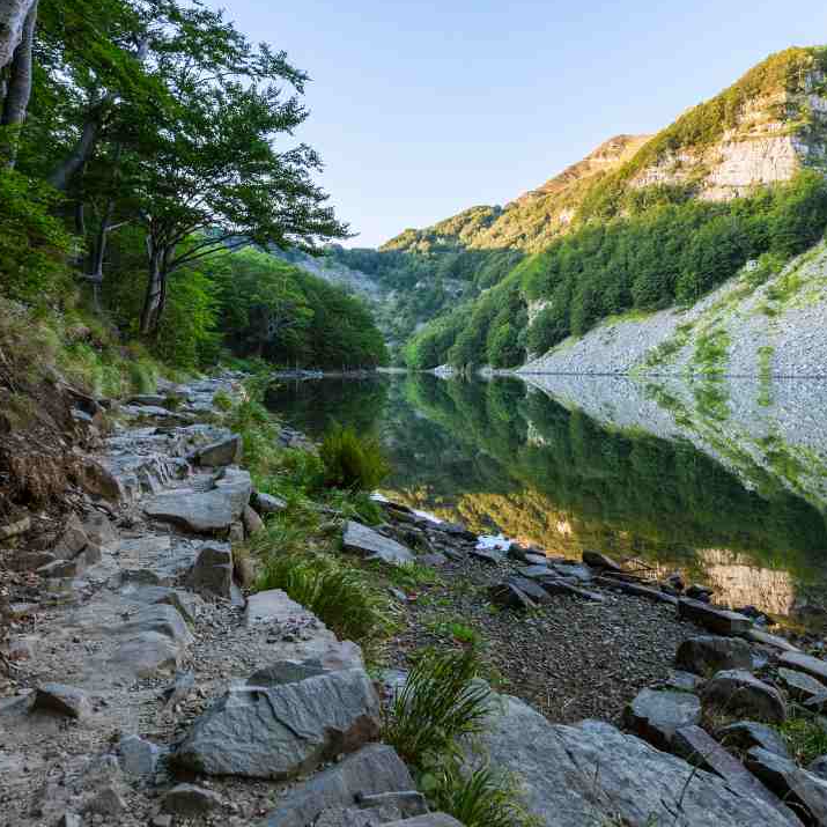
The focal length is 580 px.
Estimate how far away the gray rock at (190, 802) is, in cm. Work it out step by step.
Edge pixels: (160, 798), (221, 804)
True span ≈ 22.1 cm
Span in the image = √((221 − 160)² + (804 − 798)²) = 61 px
Depth = focal length × true span ÷ span in the image = 580 × 22.1 ÷ 61 = 210.1 cm
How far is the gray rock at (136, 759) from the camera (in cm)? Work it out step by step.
Edge pixels: (116, 752), (163, 752)
True span ≈ 18.8 cm
Span in the image = 163 − 116 = 47 px
Depth = focal length × true span ÷ span in the image = 580 × 18.8 ÷ 47 = 232.0 cm
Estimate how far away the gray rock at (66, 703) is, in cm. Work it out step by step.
Edge pixels: (33, 693), (92, 707)
True span ≈ 26.2 cm
Span in the image = √((92 − 33)² + (707 − 693)²) = 61 px
Depth = focal length × true span ÷ span in the image = 580 × 26.2 ÷ 61 = 249.1 cm
